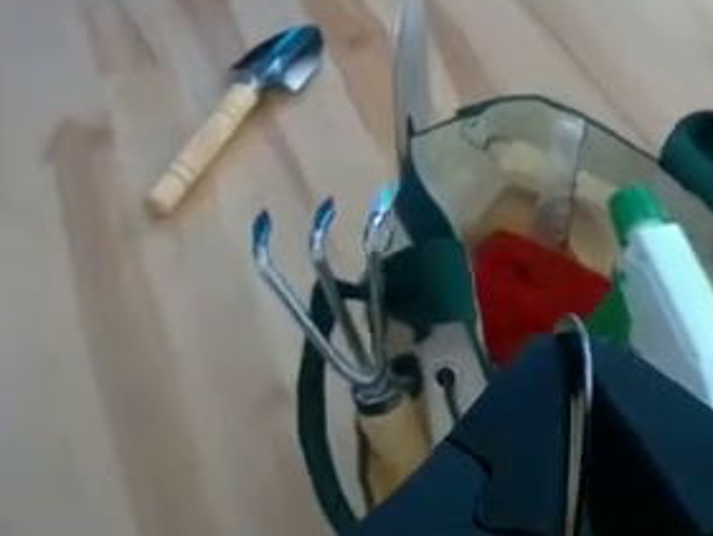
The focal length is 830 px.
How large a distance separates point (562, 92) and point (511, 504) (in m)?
0.460

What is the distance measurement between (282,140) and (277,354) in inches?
5.59

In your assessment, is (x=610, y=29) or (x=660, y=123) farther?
(x=610, y=29)

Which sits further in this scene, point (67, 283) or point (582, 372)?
point (67, 283)

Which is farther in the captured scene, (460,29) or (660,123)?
(460,29)

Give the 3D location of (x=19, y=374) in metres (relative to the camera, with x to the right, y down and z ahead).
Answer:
(-0.151, 0.048, 0.414)

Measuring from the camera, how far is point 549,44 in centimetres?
51.8

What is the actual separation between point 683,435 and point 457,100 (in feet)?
1.439

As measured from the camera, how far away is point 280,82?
0.510 meters

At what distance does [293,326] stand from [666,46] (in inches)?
11.92

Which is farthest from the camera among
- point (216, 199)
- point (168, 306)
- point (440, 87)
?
point (440, 87)

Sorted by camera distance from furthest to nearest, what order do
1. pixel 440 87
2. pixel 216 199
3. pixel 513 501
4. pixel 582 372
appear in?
pixel 440 87 → pixel 216 199 → pixel 582 372 → pixel 513 501

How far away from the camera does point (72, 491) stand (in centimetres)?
37.6

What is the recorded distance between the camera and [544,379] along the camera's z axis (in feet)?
0.290

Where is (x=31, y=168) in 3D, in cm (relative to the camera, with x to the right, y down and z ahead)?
(-17.6, -5.5, 49.2)

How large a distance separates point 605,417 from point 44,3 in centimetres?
58.2

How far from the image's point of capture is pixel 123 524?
0.364 meters

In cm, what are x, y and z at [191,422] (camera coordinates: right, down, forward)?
(-7.1, 6.8, 38.8)

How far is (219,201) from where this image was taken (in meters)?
0.465

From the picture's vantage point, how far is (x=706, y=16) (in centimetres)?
52.3

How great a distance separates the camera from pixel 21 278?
0.447 metres

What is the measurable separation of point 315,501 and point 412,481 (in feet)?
0.990

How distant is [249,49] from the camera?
21.25 inches
